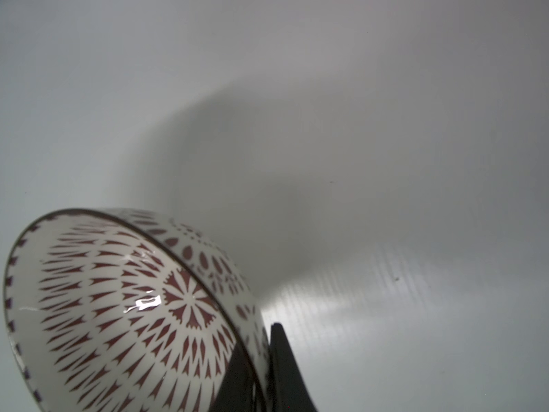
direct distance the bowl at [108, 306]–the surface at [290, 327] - 10.4 cm
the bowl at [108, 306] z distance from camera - 11.8 cm
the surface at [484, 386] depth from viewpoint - 13.1 cm
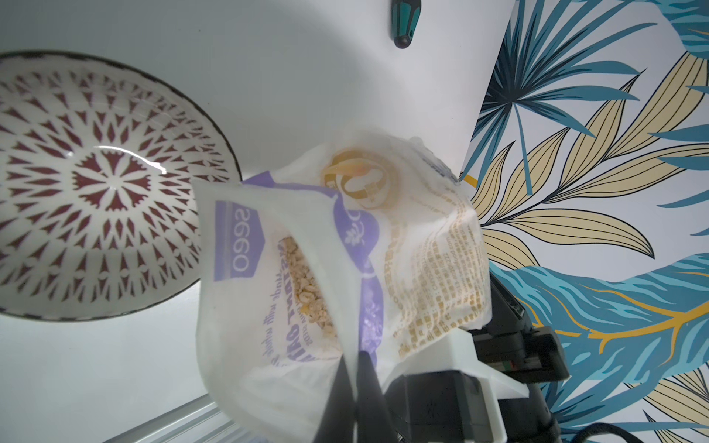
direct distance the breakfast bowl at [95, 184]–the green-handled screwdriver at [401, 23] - 29.6 cm
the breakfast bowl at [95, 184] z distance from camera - 14.1 cm
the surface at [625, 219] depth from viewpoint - 43.5 cm
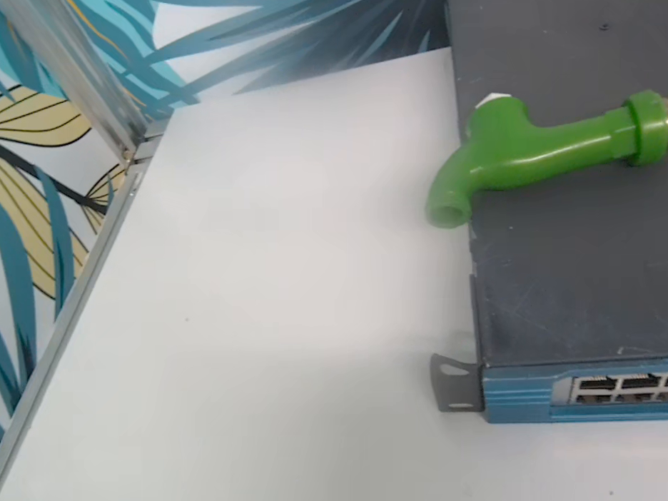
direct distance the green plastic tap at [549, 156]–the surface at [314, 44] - 26.7 cm
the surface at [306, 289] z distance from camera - 28.5 cm
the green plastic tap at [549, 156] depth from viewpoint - 20.8 cm
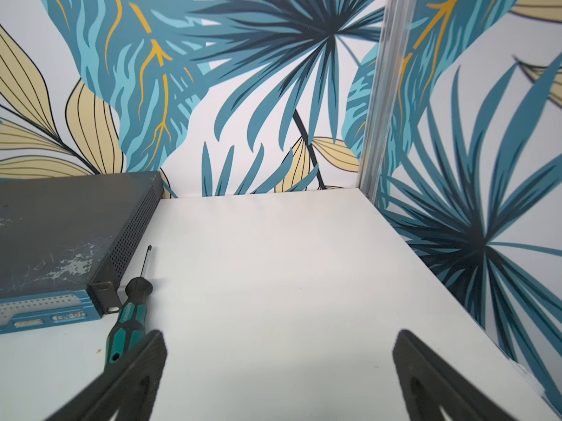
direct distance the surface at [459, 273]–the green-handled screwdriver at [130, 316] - 40.6 cm
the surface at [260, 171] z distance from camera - 51.0 cm
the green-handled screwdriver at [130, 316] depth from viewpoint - 22.6 cm
